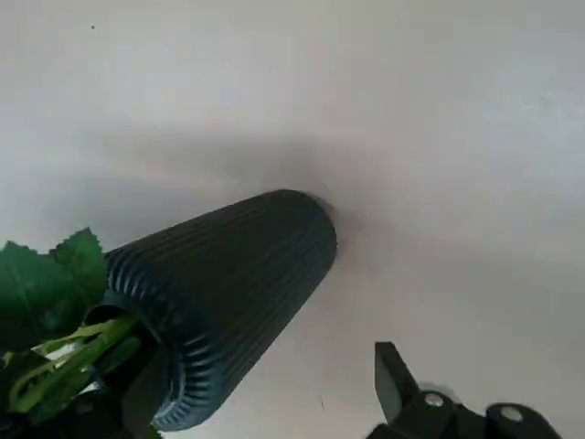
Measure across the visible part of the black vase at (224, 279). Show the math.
Actual size ≈ 9.2 cm
Edge pixels: (200, 217), (257, 360)
Size in the image = √((257 - 200)² + (360 - 217)²) = 154 px
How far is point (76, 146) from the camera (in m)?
0.393
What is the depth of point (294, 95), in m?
0.305
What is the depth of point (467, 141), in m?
0.273
